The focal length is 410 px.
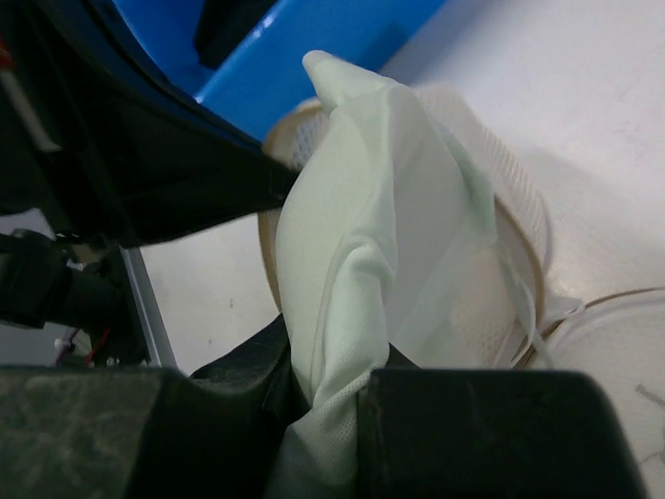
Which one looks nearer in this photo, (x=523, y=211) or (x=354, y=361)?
(x=354, y=361)

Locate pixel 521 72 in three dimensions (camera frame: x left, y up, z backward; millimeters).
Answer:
(-138, 134, -310)

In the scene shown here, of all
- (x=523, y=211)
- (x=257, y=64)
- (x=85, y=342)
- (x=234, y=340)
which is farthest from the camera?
(x=85, y=342)

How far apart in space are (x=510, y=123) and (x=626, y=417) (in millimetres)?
202

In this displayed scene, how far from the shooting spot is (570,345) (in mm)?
225

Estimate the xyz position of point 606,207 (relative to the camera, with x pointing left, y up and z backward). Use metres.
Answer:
(-0.160, 0.024, -0.244)

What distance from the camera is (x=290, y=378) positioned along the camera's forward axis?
7.1 centimetres

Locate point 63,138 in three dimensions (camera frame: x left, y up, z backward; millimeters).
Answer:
(102, 40, -149)

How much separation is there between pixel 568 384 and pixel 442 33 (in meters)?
0.400

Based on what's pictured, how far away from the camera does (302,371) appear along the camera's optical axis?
8.1cm

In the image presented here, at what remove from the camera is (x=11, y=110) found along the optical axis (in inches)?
5.55

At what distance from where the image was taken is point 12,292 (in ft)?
1.200

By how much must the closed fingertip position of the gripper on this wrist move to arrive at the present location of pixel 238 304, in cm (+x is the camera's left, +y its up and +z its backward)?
(9.1, -3.4, -23.2)

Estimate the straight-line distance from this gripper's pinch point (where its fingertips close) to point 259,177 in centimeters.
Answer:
6.8

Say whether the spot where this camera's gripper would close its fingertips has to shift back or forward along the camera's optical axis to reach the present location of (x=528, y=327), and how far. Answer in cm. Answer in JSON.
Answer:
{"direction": "forward", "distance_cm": 5.4}

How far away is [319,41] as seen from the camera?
12.81 inches

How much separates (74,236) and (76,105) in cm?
5.1

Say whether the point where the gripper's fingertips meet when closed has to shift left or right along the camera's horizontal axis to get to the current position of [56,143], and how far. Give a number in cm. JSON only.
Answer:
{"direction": "left", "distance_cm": 9.9}

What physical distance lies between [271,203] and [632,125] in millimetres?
231

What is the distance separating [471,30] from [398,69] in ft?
0.228

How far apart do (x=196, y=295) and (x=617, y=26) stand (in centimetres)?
42.0

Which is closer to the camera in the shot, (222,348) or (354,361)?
(354,361)

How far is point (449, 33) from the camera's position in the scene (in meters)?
0.364

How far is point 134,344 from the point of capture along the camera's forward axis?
0.428m

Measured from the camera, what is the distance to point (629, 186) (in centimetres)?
24.1

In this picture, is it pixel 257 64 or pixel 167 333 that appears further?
pixel 167 333

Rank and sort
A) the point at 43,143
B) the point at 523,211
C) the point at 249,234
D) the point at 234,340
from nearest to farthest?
1. the point at 43,143
2. the point at 523,211
3. the point at 234,340
4. the point at 249,234
